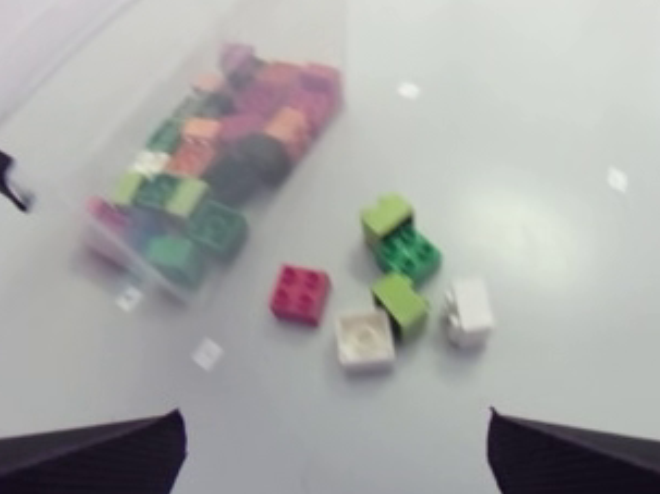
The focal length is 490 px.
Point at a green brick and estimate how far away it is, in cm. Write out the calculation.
Location: (401, 301)
Edge pixels: (386, 277), (418, 332)
Size in pixels = √((418 − 386)² + (332 − 277)²) = 64 px
Physical size ≈ 3.8 cm
Depth = focal length × physical size / size in pixels = 490 × 3.8 / 64 = 29.1 cm
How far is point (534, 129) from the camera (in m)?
0.375
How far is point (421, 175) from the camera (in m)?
0.367
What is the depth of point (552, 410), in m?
0.279
